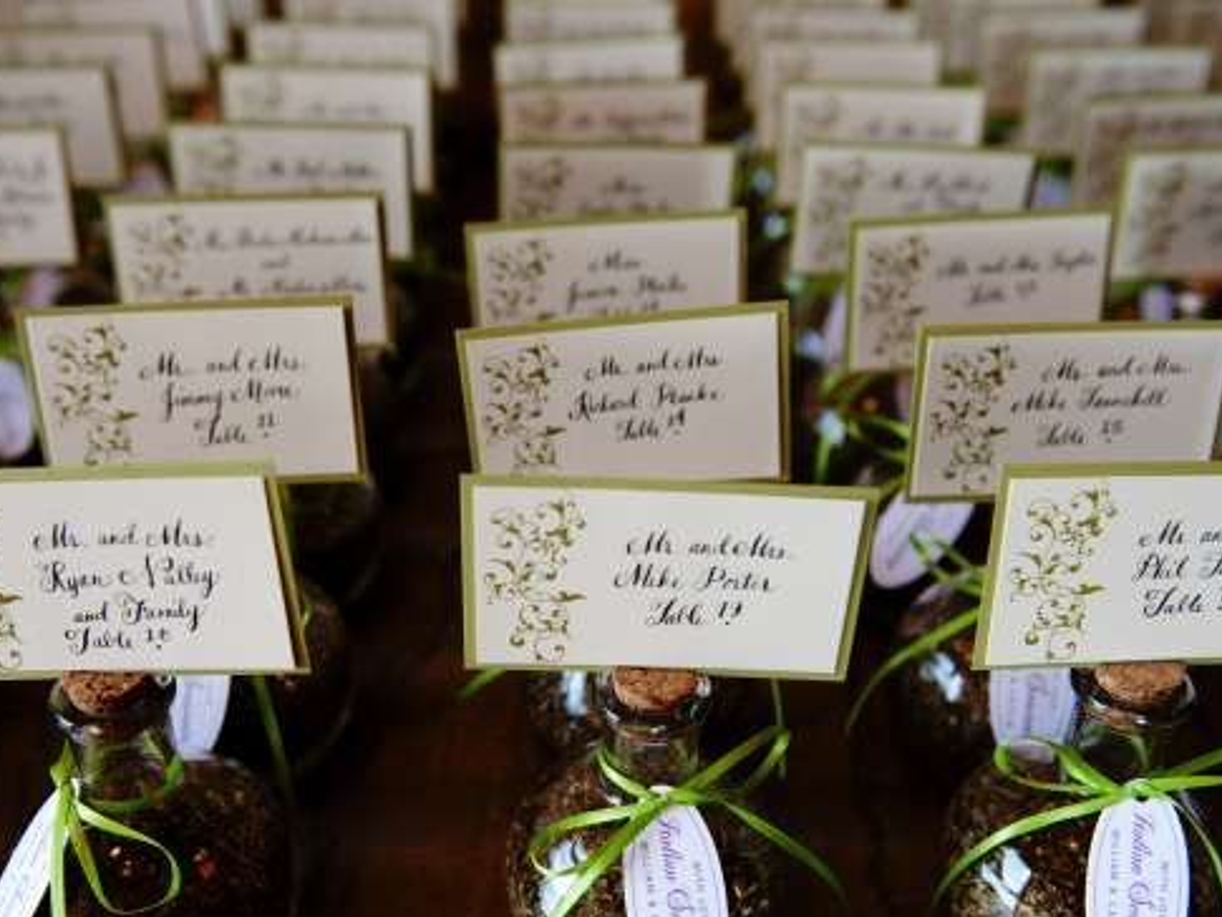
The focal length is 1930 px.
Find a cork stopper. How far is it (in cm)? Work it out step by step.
Location: (1142, 683)
Edge pixels: (1094, 681), (1182, 683)
Apparent size = sqrt((1182 - 1094)^2 + (683 - 681)^2) = 88 px
Real size ≈ 1.9 cm
Depth = focal length * real size / apparent size = 1930 * 1.9 / 88 = 41.7 cm
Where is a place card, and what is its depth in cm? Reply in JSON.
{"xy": [94, 573], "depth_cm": 41.9}
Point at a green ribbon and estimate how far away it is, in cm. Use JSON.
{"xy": [1122, 792], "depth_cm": 43.1}
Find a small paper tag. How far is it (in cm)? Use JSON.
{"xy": [679, 910], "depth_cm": 42.7}
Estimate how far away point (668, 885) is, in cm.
42.7
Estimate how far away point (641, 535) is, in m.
0.414
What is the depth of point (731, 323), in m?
0.470
